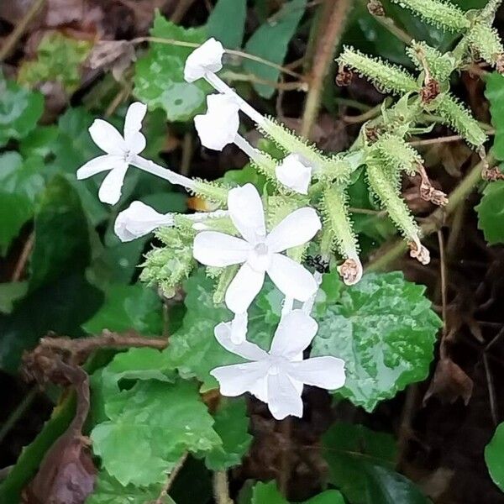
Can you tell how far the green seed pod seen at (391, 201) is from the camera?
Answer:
18.0 cm
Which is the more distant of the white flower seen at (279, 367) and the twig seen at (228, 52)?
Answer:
The twig
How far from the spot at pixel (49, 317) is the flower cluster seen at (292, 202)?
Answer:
8.4 cm
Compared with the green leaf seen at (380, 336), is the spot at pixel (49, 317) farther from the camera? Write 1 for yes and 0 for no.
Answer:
1
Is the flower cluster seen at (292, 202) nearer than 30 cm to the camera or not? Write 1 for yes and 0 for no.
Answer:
1
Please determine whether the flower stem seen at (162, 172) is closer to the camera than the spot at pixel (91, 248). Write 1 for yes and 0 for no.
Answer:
1
